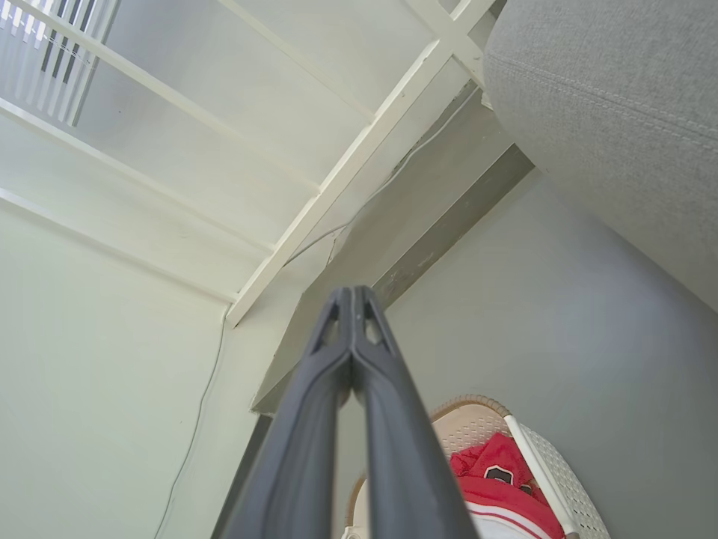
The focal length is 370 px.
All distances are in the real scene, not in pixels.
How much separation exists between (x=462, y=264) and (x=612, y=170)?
457mm

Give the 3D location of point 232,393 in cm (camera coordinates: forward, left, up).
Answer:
(96.9, 33.8, -33.4)

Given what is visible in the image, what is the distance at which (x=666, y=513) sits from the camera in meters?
0.339

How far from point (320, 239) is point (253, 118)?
36.6cm

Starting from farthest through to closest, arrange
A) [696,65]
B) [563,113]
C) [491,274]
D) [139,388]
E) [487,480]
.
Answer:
[139,388]
[491,274]
[487,480]
[563,113]
[696,65]

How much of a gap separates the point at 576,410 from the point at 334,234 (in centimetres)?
75.4

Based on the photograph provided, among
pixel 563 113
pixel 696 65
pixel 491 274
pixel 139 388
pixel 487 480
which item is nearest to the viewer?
pixel 696 65

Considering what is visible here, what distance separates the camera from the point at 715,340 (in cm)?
37.0

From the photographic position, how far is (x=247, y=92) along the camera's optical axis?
0.857 meters

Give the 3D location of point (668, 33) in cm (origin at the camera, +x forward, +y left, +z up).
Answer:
(19.3, -16.4, 12.5)

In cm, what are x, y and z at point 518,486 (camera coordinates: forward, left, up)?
(42.0, -18.1, -24.6)

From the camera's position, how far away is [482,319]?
61.4cm

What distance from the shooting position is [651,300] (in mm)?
434

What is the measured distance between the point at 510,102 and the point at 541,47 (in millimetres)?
65

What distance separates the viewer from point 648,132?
0.678ft

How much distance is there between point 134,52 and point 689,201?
97.9 cm

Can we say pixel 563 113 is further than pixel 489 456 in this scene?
No

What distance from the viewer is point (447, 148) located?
802mm

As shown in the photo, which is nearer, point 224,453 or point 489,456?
point 489,456

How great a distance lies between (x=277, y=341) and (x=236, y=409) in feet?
0.683

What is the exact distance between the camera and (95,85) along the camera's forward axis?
767 mm

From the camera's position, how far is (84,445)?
779 millimetres

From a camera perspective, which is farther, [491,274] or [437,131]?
[437,131]
